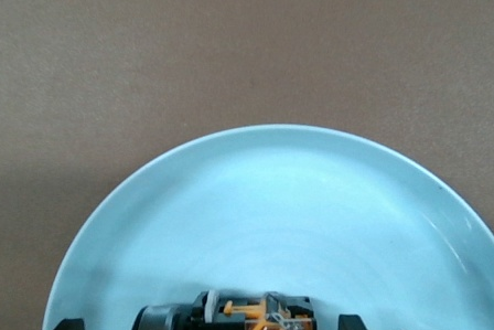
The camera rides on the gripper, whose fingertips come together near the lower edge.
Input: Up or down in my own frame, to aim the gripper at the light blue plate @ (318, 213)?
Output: Up
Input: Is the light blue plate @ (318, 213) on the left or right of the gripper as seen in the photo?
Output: Right
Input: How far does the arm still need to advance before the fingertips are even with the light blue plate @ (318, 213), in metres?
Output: 0.013m
